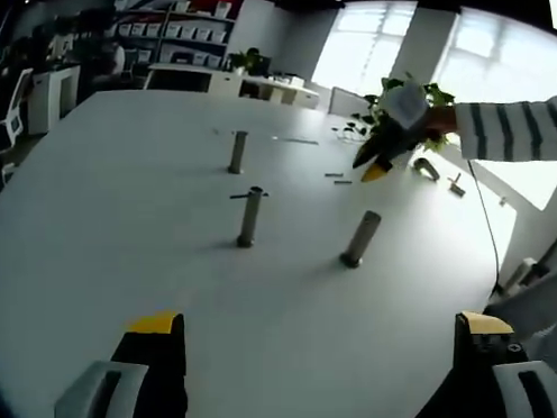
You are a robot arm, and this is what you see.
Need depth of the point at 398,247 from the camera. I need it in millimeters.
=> Approximately 313 mm.
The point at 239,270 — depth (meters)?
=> 0.216 m or so.
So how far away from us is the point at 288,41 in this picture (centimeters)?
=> Roughly 447.1 cm from the viewpoint.
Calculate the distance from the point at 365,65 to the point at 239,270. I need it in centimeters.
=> My estimate is 368.6 cm.
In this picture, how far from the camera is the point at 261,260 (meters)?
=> Roughly 0.234 m.
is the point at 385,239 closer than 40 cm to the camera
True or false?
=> true
